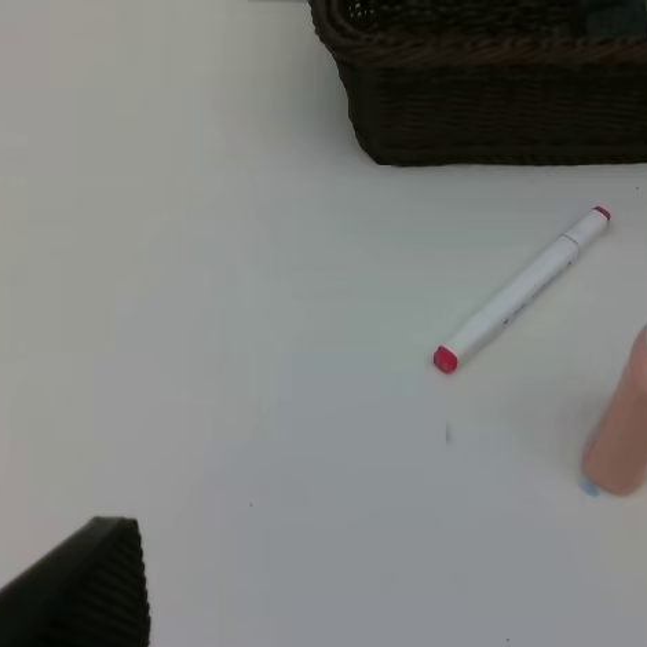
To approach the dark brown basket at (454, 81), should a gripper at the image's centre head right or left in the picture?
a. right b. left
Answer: a. right
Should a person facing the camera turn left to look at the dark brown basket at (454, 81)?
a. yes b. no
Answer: a. yes
